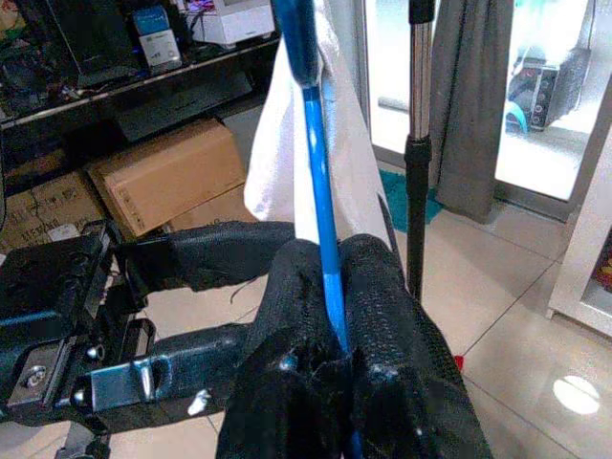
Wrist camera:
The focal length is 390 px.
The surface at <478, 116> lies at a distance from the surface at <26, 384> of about 1196 mm.
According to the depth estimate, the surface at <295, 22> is 68 mm from the camera.
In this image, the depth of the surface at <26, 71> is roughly 1128 mm.
